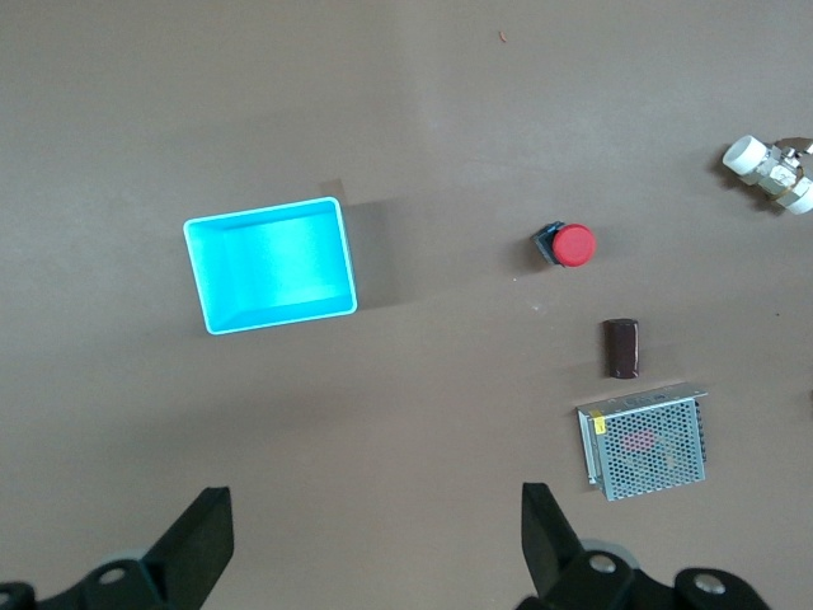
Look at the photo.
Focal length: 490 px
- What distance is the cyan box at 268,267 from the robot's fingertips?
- 39.8cm
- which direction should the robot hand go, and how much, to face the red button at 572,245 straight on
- 15.6cm to the right, 9.6cm up
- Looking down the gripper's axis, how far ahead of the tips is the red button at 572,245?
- 28.9cm
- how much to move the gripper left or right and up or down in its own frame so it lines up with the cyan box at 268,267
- 14.0cm to the left, 7.6cm up
